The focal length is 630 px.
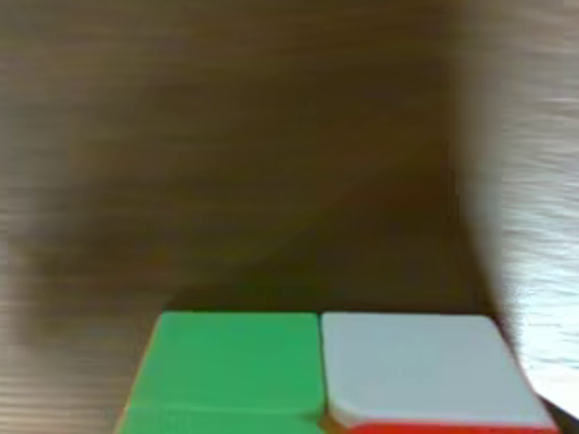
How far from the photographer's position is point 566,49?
8.3 cm

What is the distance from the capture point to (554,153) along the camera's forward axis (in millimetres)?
87

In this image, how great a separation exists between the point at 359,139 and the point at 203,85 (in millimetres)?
22

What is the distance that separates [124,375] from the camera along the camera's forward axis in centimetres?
10.1

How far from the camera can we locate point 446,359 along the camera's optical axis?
0.279 feet

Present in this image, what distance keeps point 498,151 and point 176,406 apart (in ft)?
0.173

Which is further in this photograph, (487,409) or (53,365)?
(53,365)

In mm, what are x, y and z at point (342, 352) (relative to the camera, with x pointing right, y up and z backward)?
(7, -18, -86)

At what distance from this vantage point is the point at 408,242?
0.092 metres

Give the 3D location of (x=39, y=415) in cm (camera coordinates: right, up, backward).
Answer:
(-4.4, -3.5, -10.5)

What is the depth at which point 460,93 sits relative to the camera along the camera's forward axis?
0.085 metres

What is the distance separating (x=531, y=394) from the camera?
80 millimetres

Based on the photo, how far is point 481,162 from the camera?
0.088 meters

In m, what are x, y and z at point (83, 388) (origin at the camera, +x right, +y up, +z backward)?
(-0.035, -0.029, -0.102)

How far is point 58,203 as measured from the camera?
0.296 ft

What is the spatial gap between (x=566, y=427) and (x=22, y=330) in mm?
79

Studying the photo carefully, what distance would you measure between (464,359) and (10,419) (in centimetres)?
7.6

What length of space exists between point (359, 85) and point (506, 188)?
0.024 m

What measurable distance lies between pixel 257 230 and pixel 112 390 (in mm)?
38
